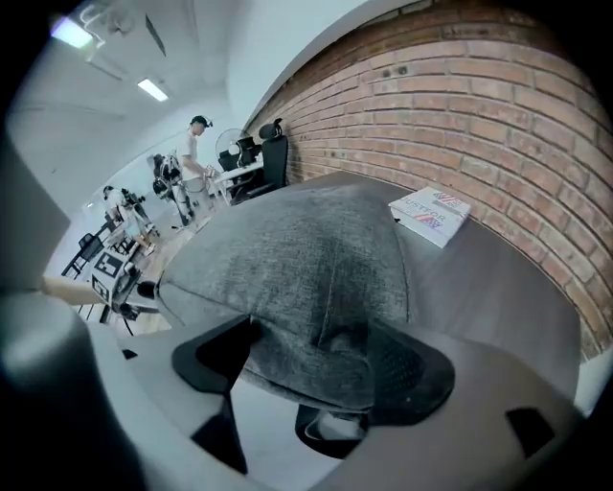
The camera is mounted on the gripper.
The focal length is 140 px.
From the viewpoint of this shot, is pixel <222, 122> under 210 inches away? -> Yes
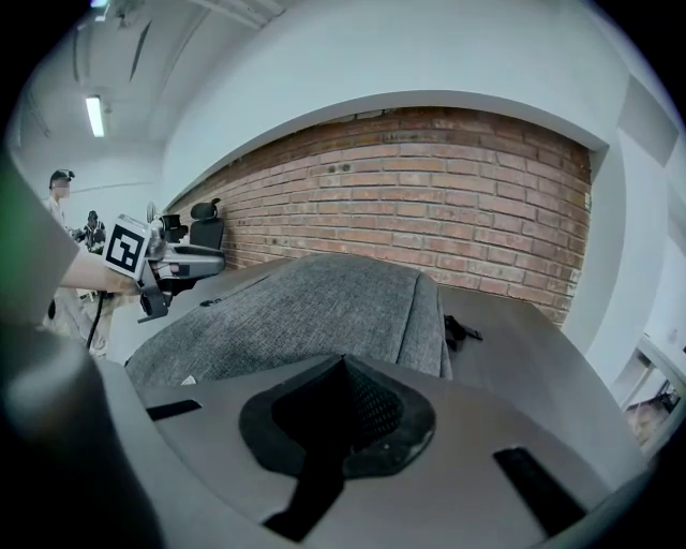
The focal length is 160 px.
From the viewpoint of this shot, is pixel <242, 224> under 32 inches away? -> No
